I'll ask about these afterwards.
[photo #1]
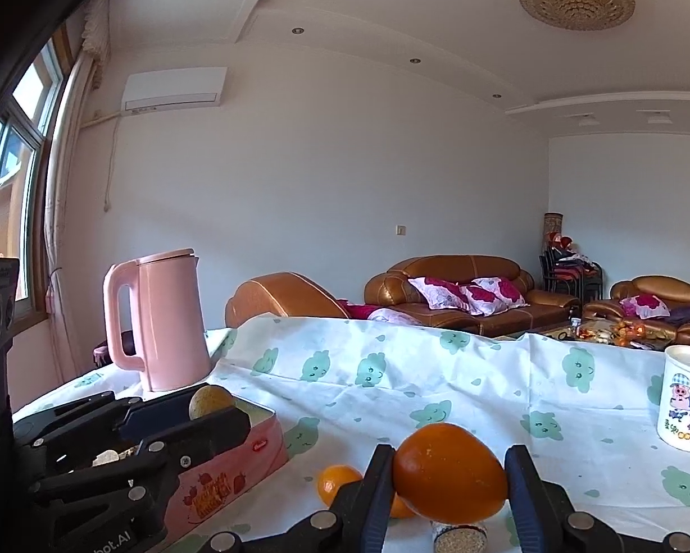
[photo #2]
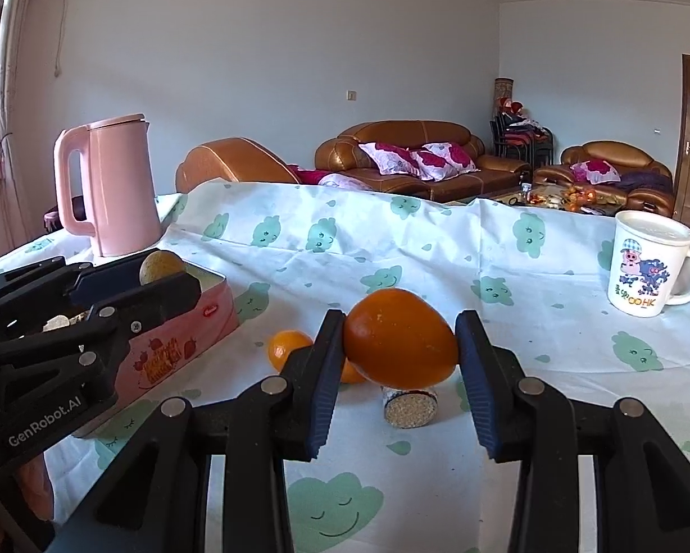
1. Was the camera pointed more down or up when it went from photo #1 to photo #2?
down
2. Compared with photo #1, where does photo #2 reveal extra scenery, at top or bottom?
bottom
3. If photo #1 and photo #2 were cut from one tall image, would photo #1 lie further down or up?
up
